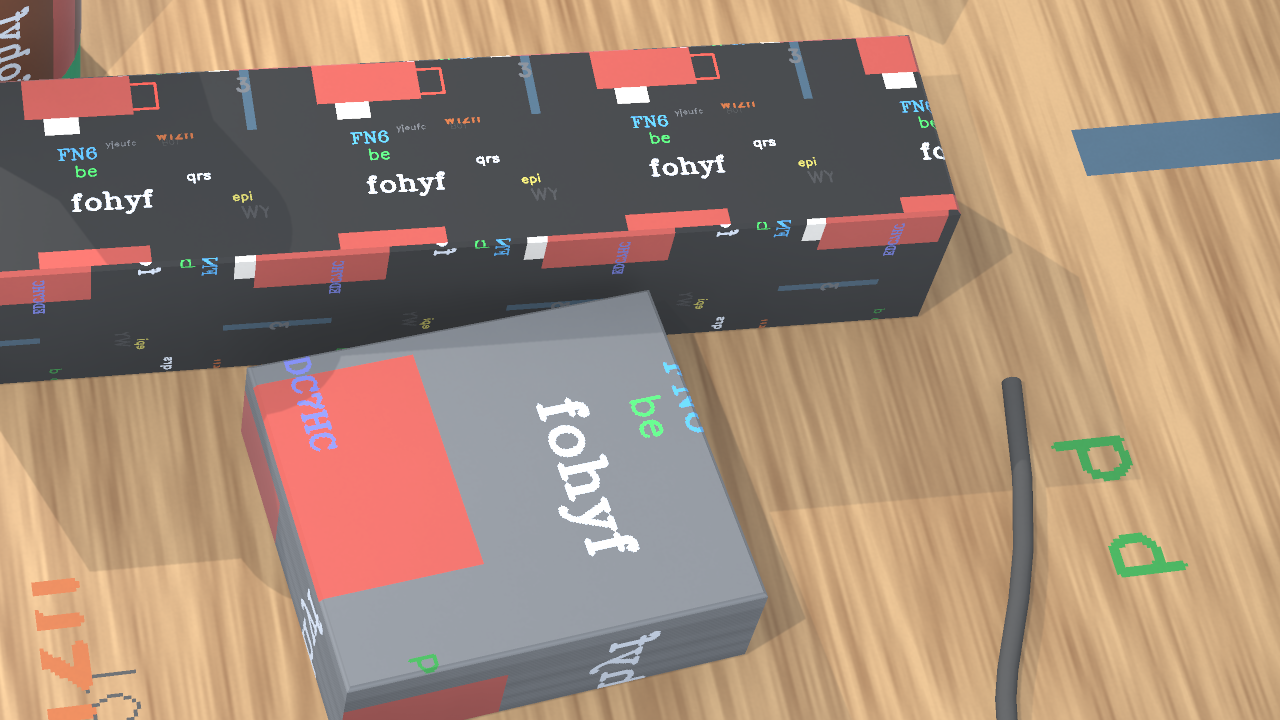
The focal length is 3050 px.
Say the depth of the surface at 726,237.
58.9 cm.
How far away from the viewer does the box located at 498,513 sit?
56.0 cm.
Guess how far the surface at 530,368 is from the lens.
57.8 cm.
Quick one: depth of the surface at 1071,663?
59.0 cm.
